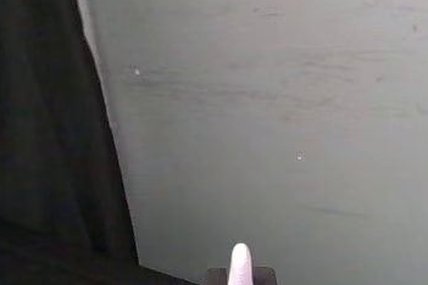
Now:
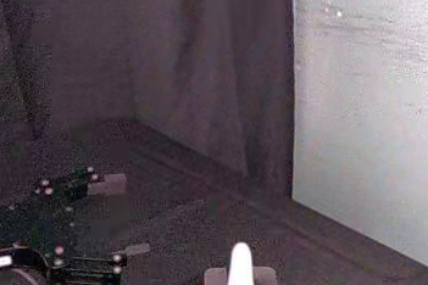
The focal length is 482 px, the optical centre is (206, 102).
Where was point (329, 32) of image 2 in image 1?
[133, 89]
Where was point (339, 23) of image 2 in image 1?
[139, 80]
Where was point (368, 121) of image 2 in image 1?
[181, 162]
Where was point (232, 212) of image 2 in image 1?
[39, 278]
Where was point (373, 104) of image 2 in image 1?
[181, 146]
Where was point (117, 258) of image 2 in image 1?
out of view
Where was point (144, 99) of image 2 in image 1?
out of view
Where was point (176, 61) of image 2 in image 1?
out of view
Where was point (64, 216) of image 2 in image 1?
out of view
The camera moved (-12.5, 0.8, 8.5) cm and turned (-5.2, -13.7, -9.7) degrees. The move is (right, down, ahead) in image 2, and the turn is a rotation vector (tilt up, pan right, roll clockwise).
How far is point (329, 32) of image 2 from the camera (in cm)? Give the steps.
Match in image 1: (133, 89)
Lens distortion: small
With the camera's turn undone = (133, 89) rotated by (5.2, 13.7, 9.7) degrees = (255, 43)
Shift in x = 255 − 329 = -74 px
Pixels from centre = 255 − 206 = 49 px
Depth = (focal length × move right − pixels from centre × move ahead) / shift = (482 × (-12.5) − 49 × 8.5) / (-74) = (-6025 − 416.5) / (-74) = -6441.5 / (-74) = 87.0 cm
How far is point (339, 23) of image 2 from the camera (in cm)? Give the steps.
Match in image 1: (139, 80)
Lens distortion: small
With the camera's turn undone = (139, 80) rotated by (5.2, 13.7, 9.7) degrees = (263, 35)
Shift in x = 263 − 339 = -76 px
Pixels from centre = 263 − 206 = 57 px
Depth = (focal length × move right − pixels from centre × move ahead) / shift = (482 × (-12.5) − 57 × 8.5) / (-76) = (-6025 − 484.5) / (-76) = -6509.5 / (-76) = 85.7 cm
